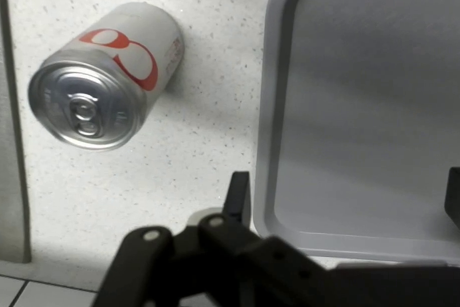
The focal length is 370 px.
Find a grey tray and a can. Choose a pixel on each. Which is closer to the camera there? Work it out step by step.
Grey tray: at (431, 65), depth ~ 28.0 cm
Can: at (99, 81), depth ~ 18.1 cm
Compare the depths: 18.1 < 28.0
Closer: can
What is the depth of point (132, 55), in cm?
19.7
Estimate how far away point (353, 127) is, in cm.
31.4
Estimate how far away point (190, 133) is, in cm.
32.4
